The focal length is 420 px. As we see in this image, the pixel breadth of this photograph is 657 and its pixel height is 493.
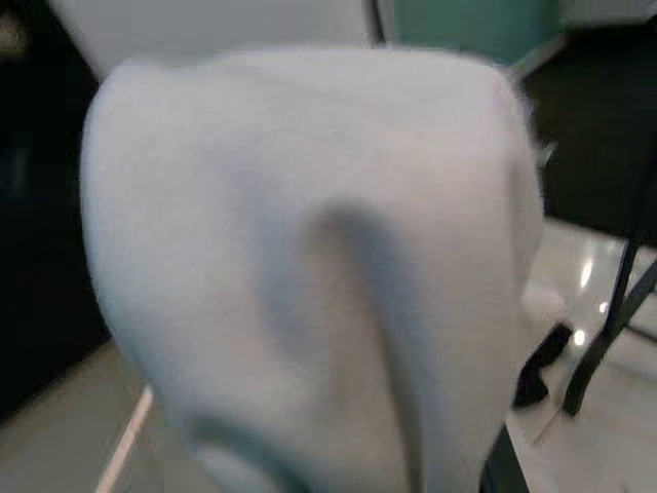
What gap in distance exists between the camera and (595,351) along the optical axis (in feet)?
2.34

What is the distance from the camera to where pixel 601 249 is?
2.988 feet

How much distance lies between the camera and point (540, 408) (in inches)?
30.44

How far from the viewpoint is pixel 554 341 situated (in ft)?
2.69

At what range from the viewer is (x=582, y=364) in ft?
2.35

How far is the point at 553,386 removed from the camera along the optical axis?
0.79m

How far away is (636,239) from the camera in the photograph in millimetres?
595
